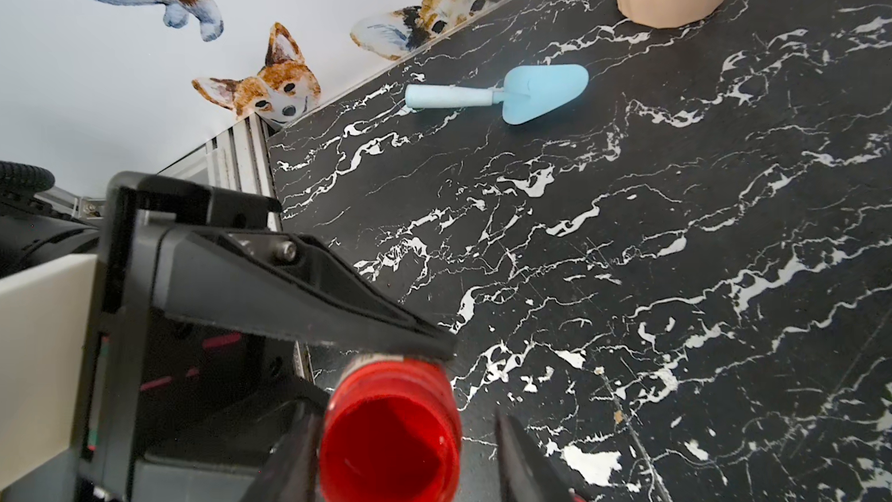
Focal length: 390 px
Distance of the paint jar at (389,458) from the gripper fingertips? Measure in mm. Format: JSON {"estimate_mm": 6}
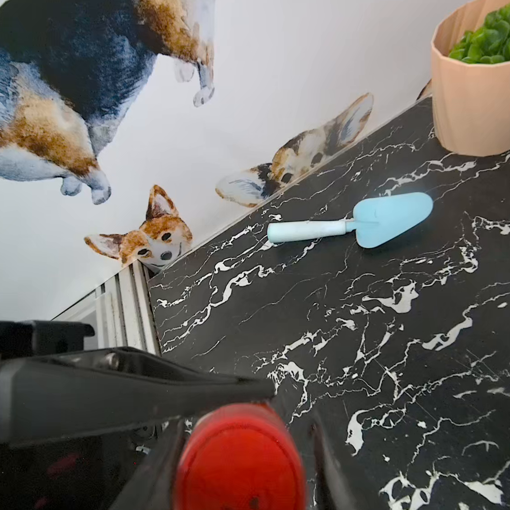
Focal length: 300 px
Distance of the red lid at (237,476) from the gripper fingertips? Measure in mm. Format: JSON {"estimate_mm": 18}
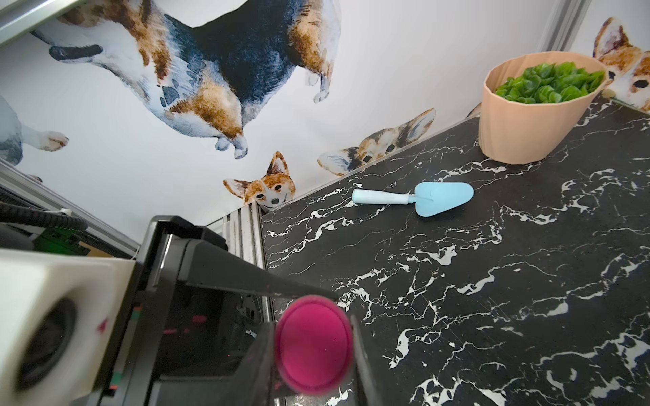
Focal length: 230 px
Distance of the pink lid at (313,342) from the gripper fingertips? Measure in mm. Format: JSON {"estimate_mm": 4}
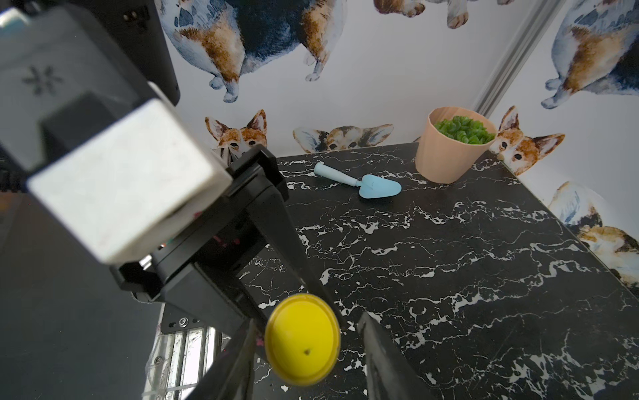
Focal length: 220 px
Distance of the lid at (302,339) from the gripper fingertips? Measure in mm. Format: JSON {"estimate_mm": 11}
